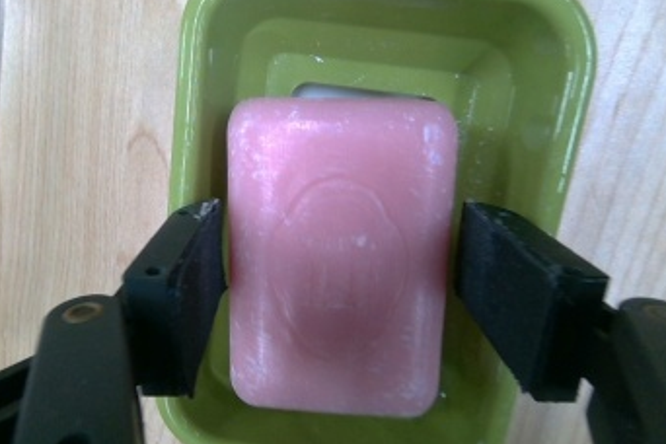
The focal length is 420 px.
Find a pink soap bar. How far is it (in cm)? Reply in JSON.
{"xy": [341, 162], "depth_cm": 7.9}
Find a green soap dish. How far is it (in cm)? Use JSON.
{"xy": [485, 51], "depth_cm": 10.8}
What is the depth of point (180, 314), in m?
0.070
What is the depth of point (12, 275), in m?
0.151
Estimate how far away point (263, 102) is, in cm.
8.1
